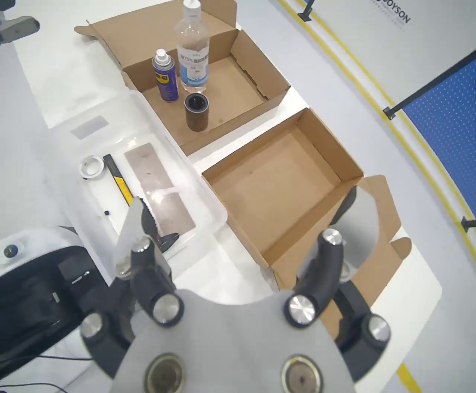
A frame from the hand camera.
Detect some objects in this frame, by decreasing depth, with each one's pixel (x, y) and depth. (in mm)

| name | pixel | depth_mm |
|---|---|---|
| open cardboard box | [243, 85] | 482 |
| open cardboard box | [285, 186] | 433 |
| brown cylindrical can | [196, 105] | 385 |
| clear plastic bin | [154, 168] | 382 |
| yellow black utility knife | [108, 160] | 360 |
| white tape roll | [91, 166] | 355 |
| blue spray can | [163, 64] | 337 |
| clear plastic bottle | [193, 39] | 318 |

